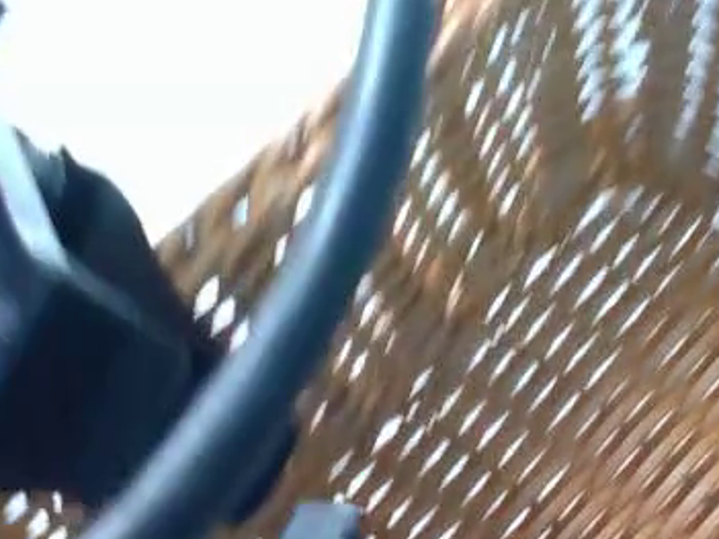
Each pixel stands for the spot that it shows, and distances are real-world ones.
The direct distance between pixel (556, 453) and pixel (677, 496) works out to 1.4 inches.
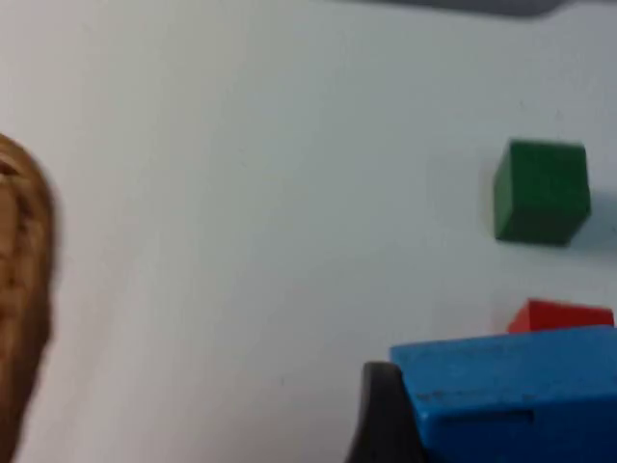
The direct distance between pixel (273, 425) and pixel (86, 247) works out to 7.2 inches.
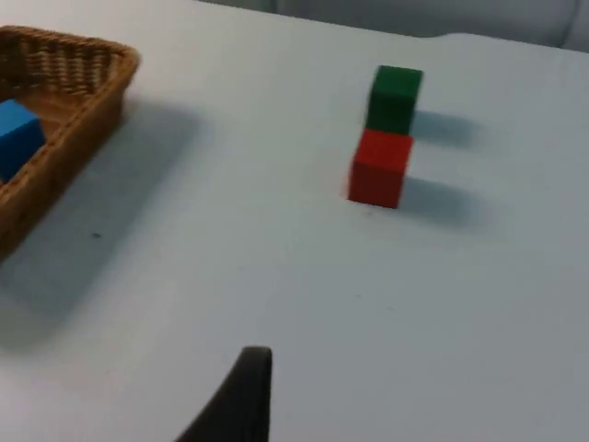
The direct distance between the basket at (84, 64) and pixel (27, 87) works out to 3.2 inches.
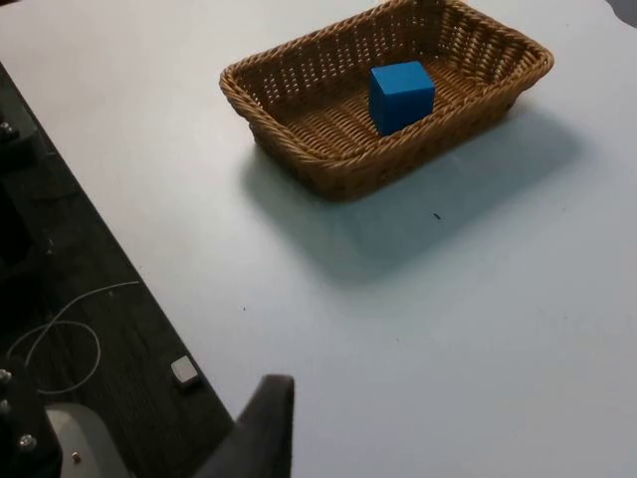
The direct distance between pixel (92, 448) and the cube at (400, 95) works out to 19.3 inches.
